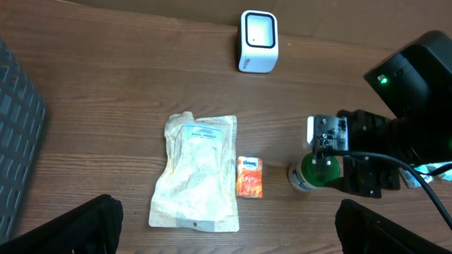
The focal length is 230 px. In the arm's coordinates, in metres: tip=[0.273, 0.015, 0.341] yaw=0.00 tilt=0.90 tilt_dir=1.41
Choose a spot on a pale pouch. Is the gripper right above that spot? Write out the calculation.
Pale pouch: at (193, 203)
Where the gripper would land: (187, 225)
Gap right in the image ≈ 0.009 m
Gap up in the image ≈ 0.037 m
Image right, in the arm's axes = (cos(yaw), sin(yaw)) = (cos(0.00), sin(0.00)) = (1.000, 0.000)
Image up, in the arm's axes = (-sin(yaw), cos(yaw)) = (0.000, 1.000)
Move = gap right * image right + gap up * image up = 0.009 * (1.000, 0.000) + 0.037 * (0.000, 1.000) = (0.009, 0.037) m
Goal = tip + move = (0.273, 0.015) + (0.009, 0.037) = (0.282, 0.052) m
Distance to move = sqrt(0.009^2 + 0.037^2) = 0.038 m
Lined up (within 0.02 m)? 0.038 >= 0.02, so no
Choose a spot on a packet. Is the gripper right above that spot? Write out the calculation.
Packet: at (248, 186)
Where the gripper would land: (187, 225)
Gap right in the image ≈ 0.109 m
Gap up in the image ≈ 0.070 m
Image right, in the arm's axes = (cos(yaw), sin(yaw)) = (cos(0.00), sin(0.00)) = (1.000, 0.000)
Image up, in the arm's axes = (-sin(yaw), cos(yaw)) = (0.000, 1.000)
Move = gap right * image right + gap up * image up = 0.109 * (1.000, 0.000) + 0.070 * (0.000, 1.000) = (0.109, 0.070) m
Goal = tip + move = (0.273, 0.015) + (0.109, 0.070) = (0.382, 0.085) m
Distance to move = sqrt(0.109^2 + 0.070^2) = 0.130 m
Lined up (within 0.02 m)? 0.130 >= 0.02, so no
